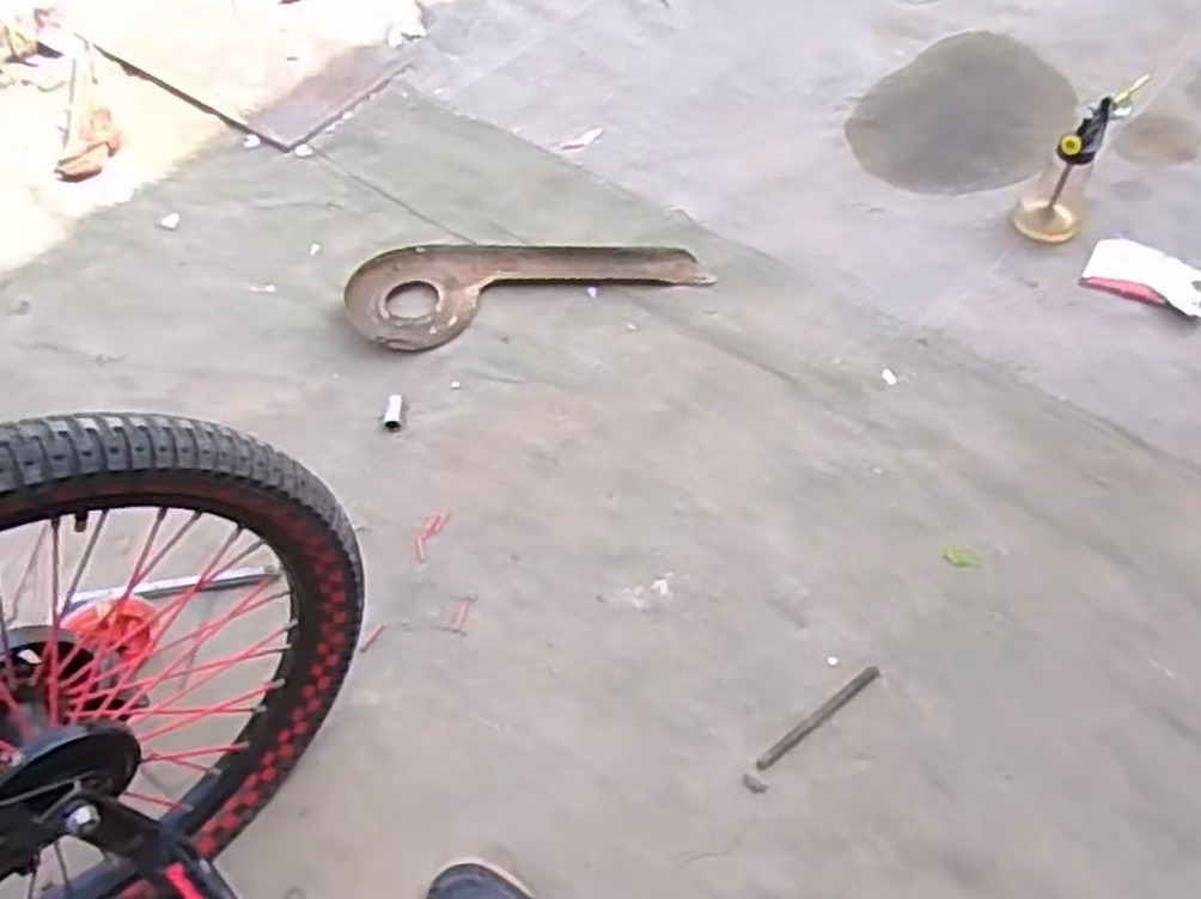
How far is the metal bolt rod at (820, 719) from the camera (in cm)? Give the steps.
Opposite edges: (756, 767), (877, 667)
Actual size ~ 14.1 cm
Size in pixels = sqrt((877 - 756)**2 + (767 - 667)**2) = 157 px
Focal length ~ 940 px
Depth = focal length * actual size / size in pixels = 940 * 14.1 / 157 = 84.4 cm
